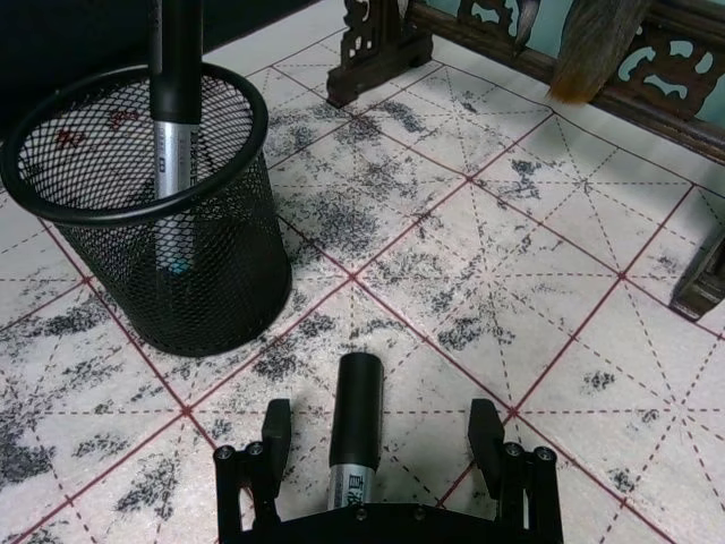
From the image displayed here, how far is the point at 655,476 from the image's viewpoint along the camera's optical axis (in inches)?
6.81

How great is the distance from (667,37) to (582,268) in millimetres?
111

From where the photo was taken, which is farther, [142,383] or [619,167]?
[619,167]

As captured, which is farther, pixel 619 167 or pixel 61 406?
pixel 619 167

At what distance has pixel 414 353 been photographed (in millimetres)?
206

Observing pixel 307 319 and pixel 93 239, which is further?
pixel 307 319

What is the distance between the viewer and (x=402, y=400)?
19.3 cm

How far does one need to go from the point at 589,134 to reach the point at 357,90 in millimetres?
163

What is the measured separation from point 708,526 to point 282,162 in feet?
0.886

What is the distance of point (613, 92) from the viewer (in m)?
0.223

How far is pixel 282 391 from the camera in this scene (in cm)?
19.6

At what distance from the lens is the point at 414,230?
249mm

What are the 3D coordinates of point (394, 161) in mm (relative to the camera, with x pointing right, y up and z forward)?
(22, 71, 284)

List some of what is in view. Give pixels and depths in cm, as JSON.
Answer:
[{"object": "marker", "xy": [357, 408], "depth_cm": 17.4}]

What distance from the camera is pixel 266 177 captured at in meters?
0.179

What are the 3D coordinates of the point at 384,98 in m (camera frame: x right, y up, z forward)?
(0.018, 0.128, 0.326)

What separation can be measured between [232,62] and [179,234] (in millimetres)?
268

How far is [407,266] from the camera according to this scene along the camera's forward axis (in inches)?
9.25
